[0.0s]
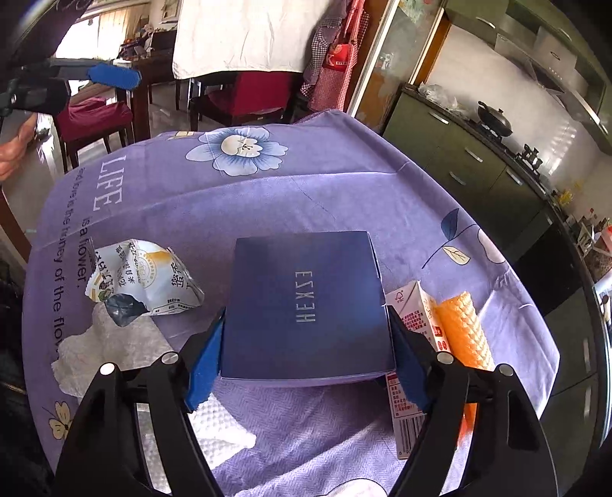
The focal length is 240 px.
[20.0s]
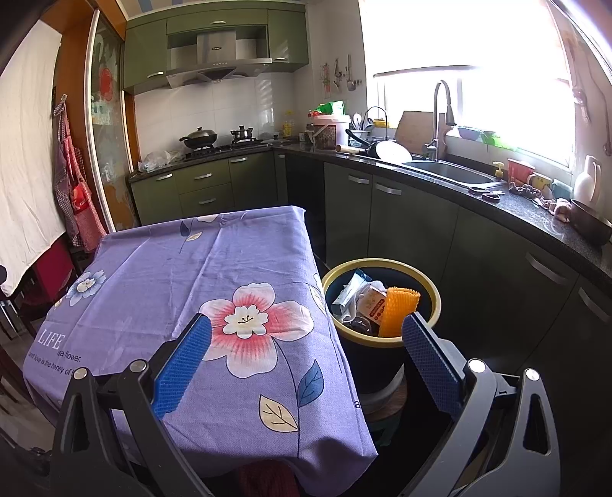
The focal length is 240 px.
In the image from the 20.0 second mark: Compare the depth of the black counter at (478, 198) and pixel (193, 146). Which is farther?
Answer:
Pixel (193, 146).
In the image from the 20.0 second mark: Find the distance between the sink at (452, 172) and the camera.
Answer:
34.7 in.
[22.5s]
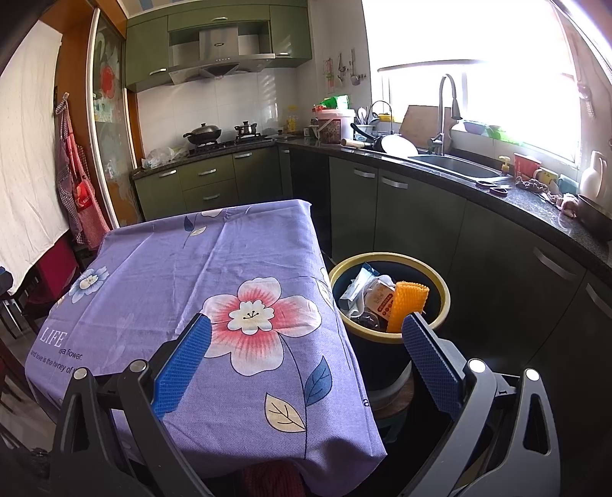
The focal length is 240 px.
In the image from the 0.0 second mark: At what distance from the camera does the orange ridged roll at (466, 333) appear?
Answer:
5.3 in.
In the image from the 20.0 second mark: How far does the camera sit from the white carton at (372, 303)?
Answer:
16.0 in.
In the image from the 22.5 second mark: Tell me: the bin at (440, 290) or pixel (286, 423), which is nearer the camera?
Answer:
Pixel (286, 423).
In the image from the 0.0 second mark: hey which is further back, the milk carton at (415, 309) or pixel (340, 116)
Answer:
Pixel (340, 116).
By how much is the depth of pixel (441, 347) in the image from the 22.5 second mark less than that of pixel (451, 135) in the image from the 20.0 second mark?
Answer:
34.0 in.
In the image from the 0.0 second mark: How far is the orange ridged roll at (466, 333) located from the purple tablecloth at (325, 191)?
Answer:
8.2 in.
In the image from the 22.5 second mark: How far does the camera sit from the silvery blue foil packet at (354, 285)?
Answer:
16.5 in.
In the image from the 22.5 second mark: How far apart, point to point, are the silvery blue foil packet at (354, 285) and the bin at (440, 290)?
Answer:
6.5 in.
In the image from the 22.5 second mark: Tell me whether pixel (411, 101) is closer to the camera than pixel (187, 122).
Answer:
Yes.
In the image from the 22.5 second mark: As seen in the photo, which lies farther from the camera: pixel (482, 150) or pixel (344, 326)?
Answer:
Pixel (482, 150).
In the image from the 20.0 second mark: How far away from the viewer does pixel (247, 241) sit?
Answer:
20.0 in.
